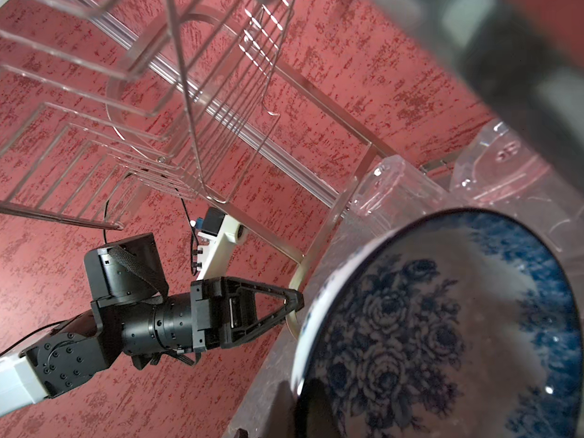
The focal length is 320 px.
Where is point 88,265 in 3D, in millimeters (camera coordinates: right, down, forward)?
(-220, 46, 345)

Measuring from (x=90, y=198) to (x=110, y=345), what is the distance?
51.2cm

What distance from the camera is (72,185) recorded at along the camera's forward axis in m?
0.74

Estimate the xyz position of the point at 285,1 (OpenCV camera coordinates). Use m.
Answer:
(-0.009, -0.273, 0.423)

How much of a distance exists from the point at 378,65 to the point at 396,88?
42 millimetres

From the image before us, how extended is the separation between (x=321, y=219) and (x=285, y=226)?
0.353 ft

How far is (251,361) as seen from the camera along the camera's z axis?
0.80m

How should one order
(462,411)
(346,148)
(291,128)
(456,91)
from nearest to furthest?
1. (462,411)
2. (456,91)
3. (346,148)
4. (291,128)

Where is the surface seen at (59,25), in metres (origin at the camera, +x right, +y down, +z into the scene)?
(-0.560, -0.439, 0.769)

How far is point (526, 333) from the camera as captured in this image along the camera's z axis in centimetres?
13.9

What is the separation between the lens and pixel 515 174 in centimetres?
15.6

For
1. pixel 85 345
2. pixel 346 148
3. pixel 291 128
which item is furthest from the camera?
pixel 291 128

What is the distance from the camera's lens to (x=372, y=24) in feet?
1.27

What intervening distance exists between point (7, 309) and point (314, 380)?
86.7cm

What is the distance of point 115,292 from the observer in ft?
1.13

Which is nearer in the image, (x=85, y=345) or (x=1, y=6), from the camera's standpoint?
(x=85, y=345)

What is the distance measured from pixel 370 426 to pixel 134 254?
0.30 m

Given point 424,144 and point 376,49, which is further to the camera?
point 424,144

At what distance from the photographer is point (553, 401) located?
129mm

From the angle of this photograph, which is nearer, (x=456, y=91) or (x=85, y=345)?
(x=85, y=345)

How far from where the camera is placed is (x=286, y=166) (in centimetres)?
86.3

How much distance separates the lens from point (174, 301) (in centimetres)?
34.4

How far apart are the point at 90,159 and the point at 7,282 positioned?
11.93 inches
